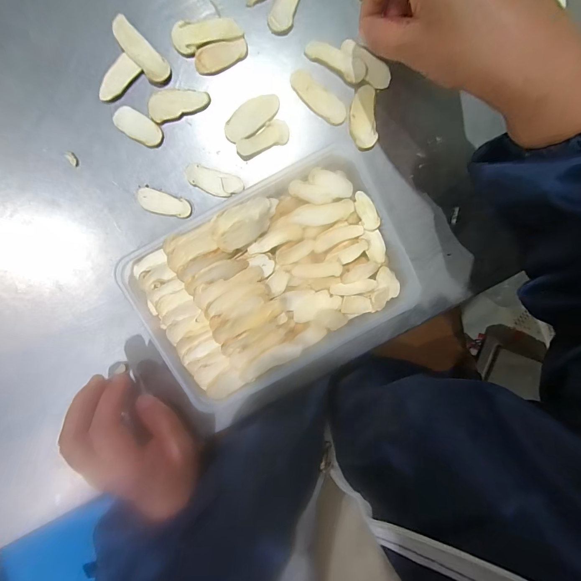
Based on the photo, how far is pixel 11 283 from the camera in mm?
279

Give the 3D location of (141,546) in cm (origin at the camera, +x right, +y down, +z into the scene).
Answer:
(-12.3, 21.2, 26.1)

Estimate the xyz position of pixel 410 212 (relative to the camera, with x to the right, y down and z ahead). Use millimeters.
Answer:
(112, -73, 294)

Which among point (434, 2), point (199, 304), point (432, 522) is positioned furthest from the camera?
point (199, 304)

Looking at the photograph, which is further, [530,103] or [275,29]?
[275,29]

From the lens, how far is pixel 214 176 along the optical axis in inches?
10.98

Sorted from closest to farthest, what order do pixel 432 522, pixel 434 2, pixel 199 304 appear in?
1. pixel 432 522
2. pixel 434 2
3. pixel 199 304

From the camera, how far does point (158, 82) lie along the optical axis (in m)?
0.27

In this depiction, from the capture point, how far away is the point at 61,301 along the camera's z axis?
0.947 ft

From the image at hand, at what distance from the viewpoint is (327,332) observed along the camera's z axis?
0.967ft

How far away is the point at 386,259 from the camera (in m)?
0.29

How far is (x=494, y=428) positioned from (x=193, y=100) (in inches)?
13.36

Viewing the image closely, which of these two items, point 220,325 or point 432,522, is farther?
point 220,325

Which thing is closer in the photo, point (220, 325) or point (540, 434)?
point (540, 434)

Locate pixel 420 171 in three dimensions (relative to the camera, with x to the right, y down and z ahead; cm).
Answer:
(12.3, -11.3, 29.9)

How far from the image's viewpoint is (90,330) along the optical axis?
0.29 m

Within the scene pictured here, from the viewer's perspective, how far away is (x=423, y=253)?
0.983 ft

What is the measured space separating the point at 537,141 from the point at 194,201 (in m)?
0.25

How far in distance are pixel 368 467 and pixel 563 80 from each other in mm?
243

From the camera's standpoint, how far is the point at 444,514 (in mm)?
160

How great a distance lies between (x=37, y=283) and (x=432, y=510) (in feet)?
1.13

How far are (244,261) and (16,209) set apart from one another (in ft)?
0.67

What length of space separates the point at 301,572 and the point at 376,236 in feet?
0.79
